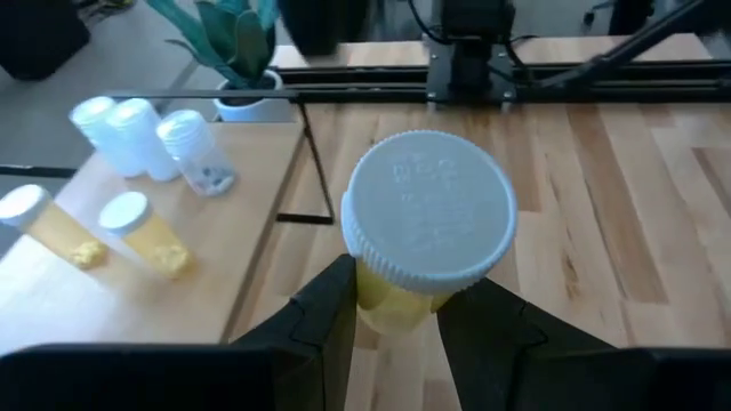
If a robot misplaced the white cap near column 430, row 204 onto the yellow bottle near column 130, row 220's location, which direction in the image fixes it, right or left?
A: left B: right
B

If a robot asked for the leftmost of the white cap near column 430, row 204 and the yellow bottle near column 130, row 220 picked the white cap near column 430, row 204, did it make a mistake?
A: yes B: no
A

